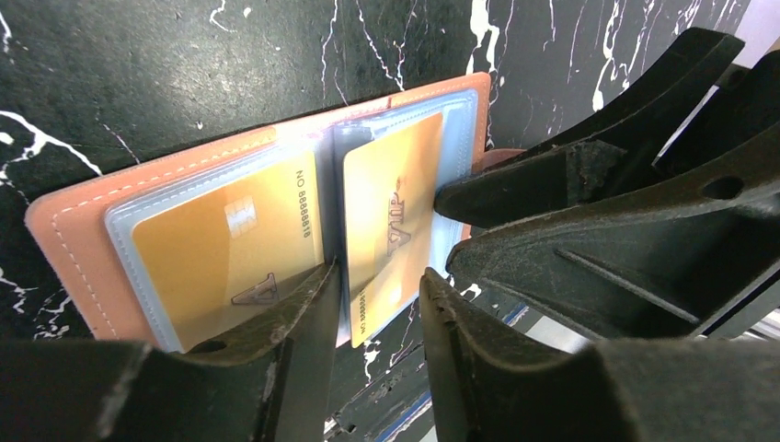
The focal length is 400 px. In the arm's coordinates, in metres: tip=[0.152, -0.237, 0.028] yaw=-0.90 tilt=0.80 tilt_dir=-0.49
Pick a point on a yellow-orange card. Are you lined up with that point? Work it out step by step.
Yellow-orange card: pixel (391, 166)
Going straight down, the gripper lands at: (368, 266)
Error right in the picture ≈ 0.011 m
Error up in the picture ≈ 0.038 m
Picture right, in the arm's axes = (cos(yaw), sin(yaw)) = (cos(-0.90), sin(-0.90)) = (0.622, -0.783)
Picture up, in the arm's axes = (-sin(yaw), cos(yaw)) = (0.783, 0.622)
Move = error right × picture right + error up × picture up = 0.011 × (0.622, -0.783) + 0.038 × (0.783, 0.622) = (0.037, 0.015) m
New position = tip + move = (0.152, -0.237) + (0.037, 0.015) = (0.189, -0.222) m
Distance to move = √(0.037² + 0.015²) = 0.040 m
Lined up (within 0.02 m)? 0.040 ≥ 0.02, so no
